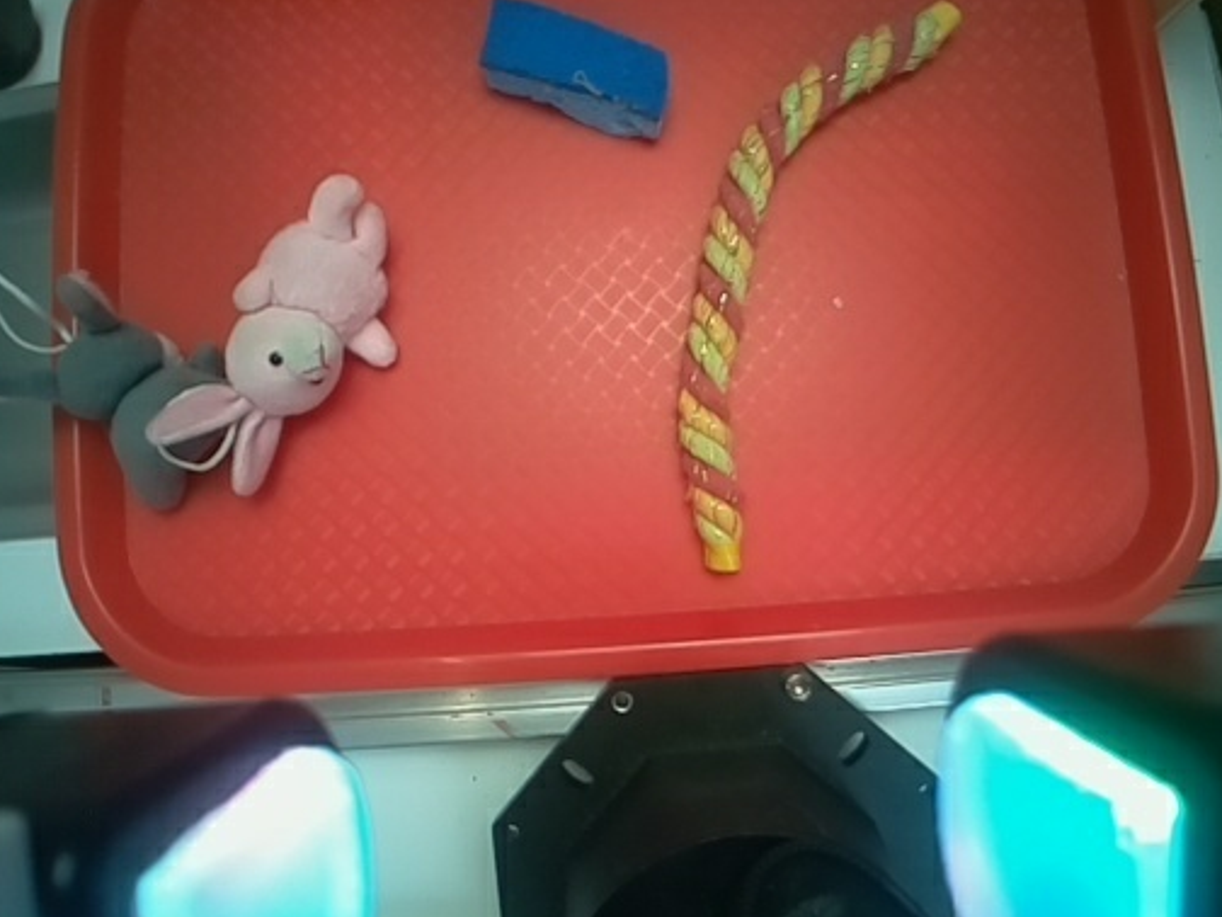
How far is the sponge from me, looking through this camera? No need to be exact. Tell me briefly.
Roughly 28 centimetres.

What is the maximum extent of the sponge? No need to be exact. Tell me briefly.
close to 7 centimetres

To pick up the sponge, how wide is it across? No need to be exact. Tell me briefly.
3 centimetres, roughly.

